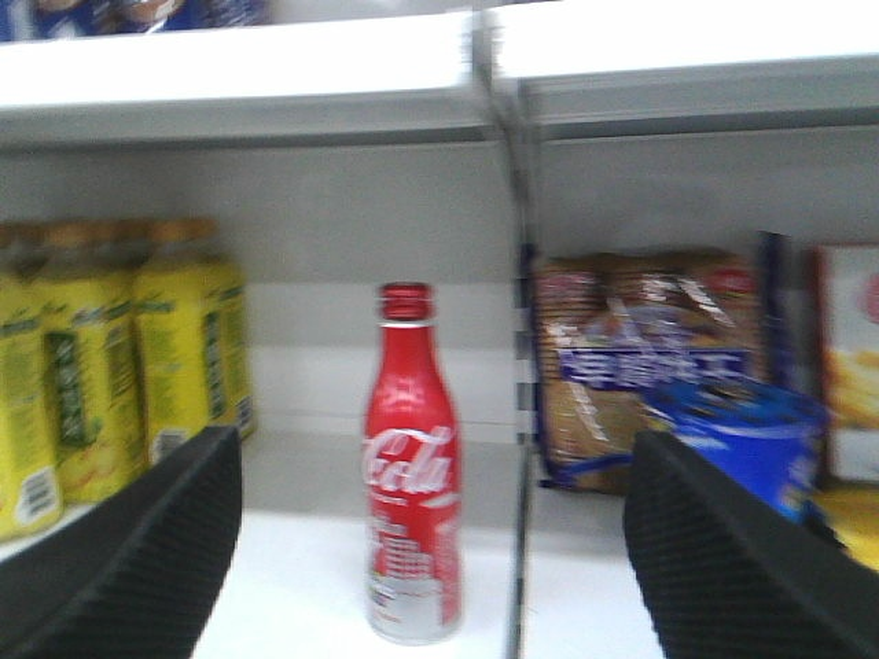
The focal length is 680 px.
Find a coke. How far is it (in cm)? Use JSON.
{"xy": [414, 442], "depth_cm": 34.8}
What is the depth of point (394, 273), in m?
0.639
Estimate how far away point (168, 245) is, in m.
0.575
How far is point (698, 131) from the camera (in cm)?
55.7
